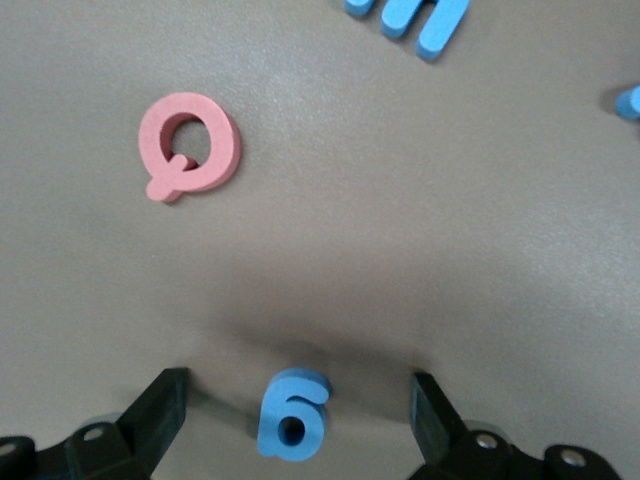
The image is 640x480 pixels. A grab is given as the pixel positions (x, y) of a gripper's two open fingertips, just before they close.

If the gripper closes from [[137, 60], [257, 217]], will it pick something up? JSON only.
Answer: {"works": true}

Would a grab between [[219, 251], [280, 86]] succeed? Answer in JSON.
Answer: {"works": false, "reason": "slips"}

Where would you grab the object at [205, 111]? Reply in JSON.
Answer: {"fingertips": [[171, 236], [214, 66]]}

